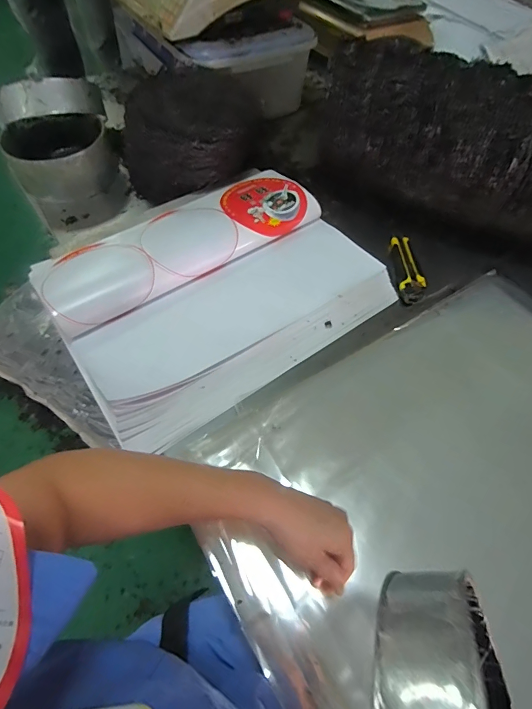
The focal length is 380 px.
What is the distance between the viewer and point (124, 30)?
0.955 metres

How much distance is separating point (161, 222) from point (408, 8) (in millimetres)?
891

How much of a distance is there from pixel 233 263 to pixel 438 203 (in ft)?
1.146

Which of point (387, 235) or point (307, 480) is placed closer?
point (307, 480)

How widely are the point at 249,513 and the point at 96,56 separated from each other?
4.083 feet

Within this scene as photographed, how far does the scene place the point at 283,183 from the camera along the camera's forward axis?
0.662m

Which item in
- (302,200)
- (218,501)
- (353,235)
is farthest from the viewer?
(353,235)

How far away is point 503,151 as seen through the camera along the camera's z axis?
54.0cm

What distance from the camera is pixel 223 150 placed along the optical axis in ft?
1.994

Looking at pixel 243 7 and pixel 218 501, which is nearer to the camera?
pixel 218 501

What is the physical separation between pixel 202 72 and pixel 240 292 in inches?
16.74

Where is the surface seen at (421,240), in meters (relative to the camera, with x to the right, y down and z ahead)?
(0.278, -0.204, 0.686)

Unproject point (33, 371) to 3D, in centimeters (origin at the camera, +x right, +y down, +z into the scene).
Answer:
(-64.5, 4.7, 106.2)

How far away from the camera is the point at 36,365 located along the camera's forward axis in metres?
1.063

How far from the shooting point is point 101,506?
292mm

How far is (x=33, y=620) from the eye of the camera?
0.198m

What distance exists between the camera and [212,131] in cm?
57.4

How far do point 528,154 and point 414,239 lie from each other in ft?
0.659

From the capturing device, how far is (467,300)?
1.890 feet

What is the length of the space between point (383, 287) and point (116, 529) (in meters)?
0.477

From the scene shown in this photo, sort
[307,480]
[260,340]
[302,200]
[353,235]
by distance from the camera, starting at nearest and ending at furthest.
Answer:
[307,480] → [260,340] → [302,200] → [353,235]

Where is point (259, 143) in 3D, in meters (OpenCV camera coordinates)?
(-0.013, -0.434, 0.788)
